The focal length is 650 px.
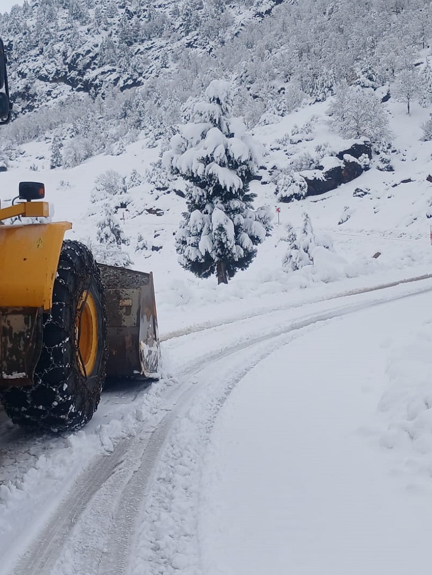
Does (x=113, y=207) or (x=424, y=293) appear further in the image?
(x=113, y=207)

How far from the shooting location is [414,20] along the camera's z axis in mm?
68604

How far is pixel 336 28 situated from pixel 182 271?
5905cm

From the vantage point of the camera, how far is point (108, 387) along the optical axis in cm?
668

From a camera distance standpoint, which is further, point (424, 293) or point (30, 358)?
point (424, 293)

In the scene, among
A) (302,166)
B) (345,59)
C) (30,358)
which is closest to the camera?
(30,358)

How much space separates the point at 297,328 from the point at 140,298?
3.82 meters

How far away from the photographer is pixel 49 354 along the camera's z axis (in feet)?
15.8

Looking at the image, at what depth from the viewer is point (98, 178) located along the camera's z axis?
62.2m

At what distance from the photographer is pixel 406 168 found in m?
48.4

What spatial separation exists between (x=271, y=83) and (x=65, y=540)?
73.1m

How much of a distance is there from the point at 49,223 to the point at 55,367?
1.14m

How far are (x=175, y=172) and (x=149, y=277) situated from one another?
16.5 metres

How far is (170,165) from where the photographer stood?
22845 millimetres

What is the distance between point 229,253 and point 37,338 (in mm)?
18864

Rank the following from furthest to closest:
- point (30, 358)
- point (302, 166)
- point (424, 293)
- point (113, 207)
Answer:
point (302, 166) → point (113, 207) → point (424, 293) → point (30, 358)

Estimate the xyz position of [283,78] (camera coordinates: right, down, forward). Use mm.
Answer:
(7685, -24017, 72724)

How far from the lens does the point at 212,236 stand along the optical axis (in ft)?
76.1

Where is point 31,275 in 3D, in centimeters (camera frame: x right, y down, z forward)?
(-133, -9, 459)

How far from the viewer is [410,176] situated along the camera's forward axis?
46.7 metres

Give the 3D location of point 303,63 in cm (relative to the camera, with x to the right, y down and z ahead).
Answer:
(981, -2519, 7124)

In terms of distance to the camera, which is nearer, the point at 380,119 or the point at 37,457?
the point at 37,457

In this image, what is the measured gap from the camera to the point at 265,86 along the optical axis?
71462 mm
